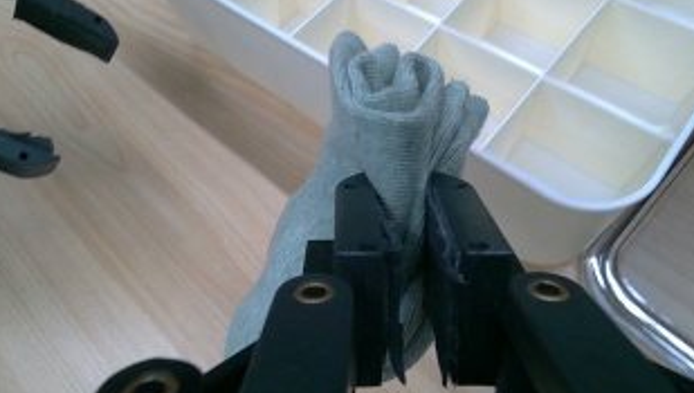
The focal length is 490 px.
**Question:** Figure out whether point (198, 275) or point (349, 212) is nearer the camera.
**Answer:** Point (349, 212).

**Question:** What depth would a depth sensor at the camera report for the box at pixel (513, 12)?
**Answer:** 0.281 meters.

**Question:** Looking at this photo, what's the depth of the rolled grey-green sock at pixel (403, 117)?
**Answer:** 0.088 meters.

